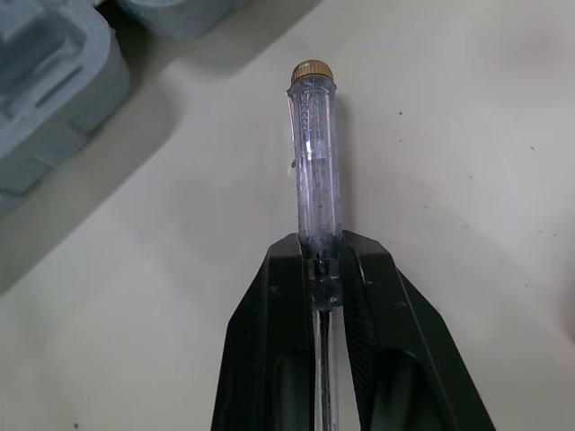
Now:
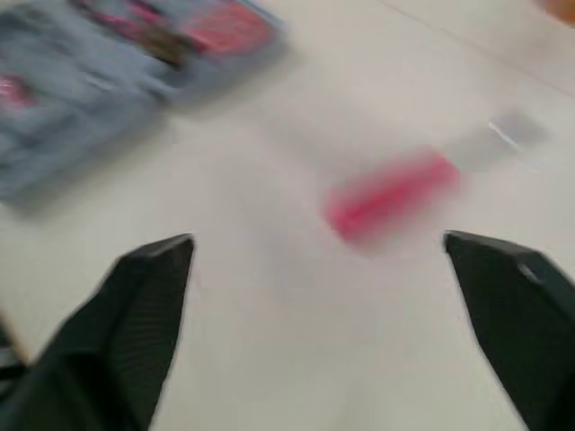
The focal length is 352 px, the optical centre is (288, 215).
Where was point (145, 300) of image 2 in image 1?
on the gripper
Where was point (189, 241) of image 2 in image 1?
on the gripper
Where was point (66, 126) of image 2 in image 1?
out of view
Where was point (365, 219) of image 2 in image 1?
out of view
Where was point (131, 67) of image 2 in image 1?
out of view
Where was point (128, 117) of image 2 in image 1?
[47, 83]
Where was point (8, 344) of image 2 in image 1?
out of view
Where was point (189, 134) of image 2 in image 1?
[201, 110]
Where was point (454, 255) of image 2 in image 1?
on the gripper
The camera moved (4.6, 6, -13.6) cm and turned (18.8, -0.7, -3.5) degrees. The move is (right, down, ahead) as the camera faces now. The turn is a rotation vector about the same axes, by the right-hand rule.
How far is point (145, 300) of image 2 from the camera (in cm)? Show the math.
Match in image 1: it moves with the camera, so can't triangulate
Depth by eye ≈ 6.6 cm
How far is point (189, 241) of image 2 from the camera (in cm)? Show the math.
Match in image 1: it moves with the camera, so can't triangulate
Depth by eye ≈ 9.8 cm
